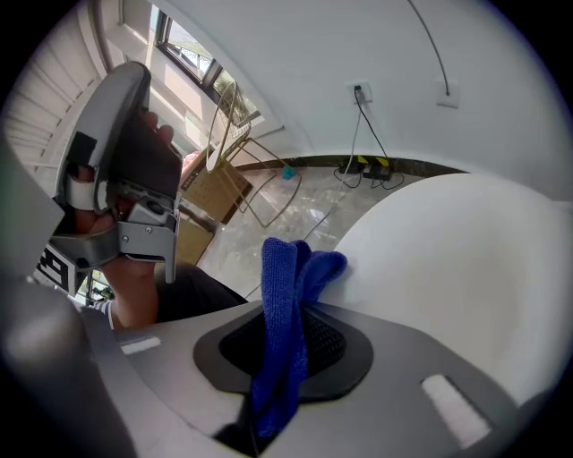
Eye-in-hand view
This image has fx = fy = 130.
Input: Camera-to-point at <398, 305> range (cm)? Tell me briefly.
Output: It's 8 centimetres away.
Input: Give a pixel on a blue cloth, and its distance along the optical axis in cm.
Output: <283, 267>, 8 centimetres
